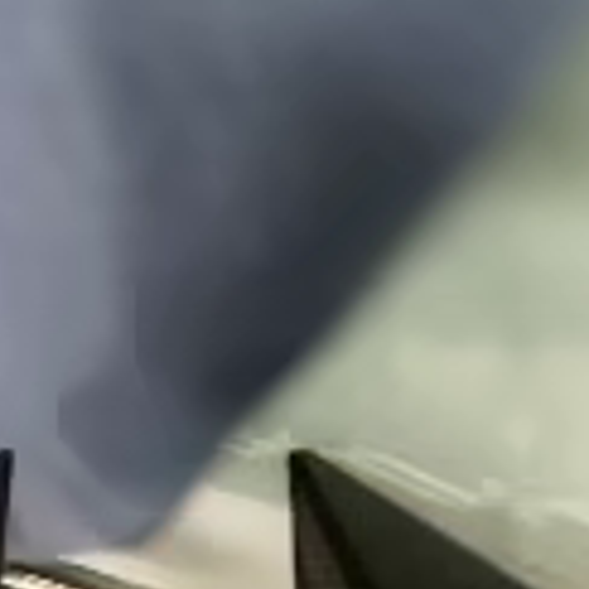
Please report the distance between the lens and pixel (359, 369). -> About 0.195m.
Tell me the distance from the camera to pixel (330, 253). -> About 0.176m.
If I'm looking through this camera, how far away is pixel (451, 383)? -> About 0.189m.
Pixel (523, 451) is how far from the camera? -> About 0.195m.
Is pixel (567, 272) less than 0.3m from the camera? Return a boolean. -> True
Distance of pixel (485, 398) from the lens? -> About 0.189m.
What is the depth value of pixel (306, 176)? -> About 0.165m.
